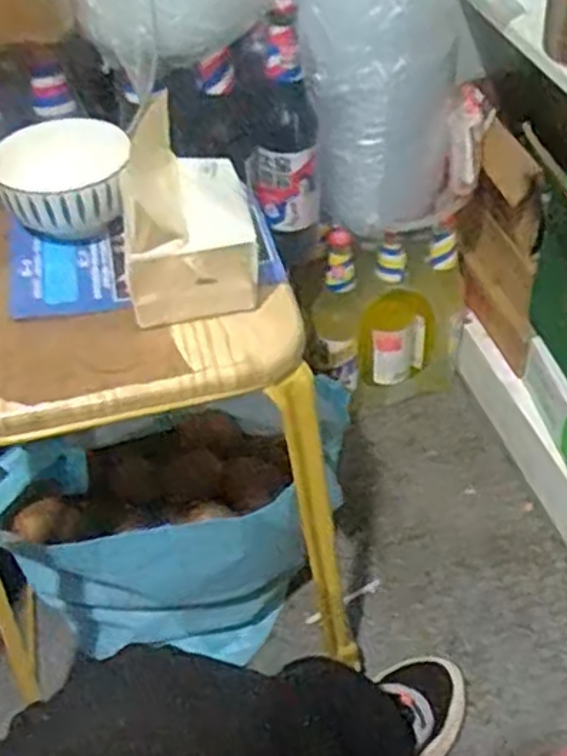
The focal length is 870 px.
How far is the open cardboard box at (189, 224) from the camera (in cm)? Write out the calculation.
Opposite edges: (165, 91), (198, 320)
True size ≈ 16.9 cm
Size in pixels = √((198 − 165)² + (320 − 91)²) = 231 px
Distance from the camera = focal length × true size / size in pixels = 870 × 16.9 / 231 = 63.6 cm
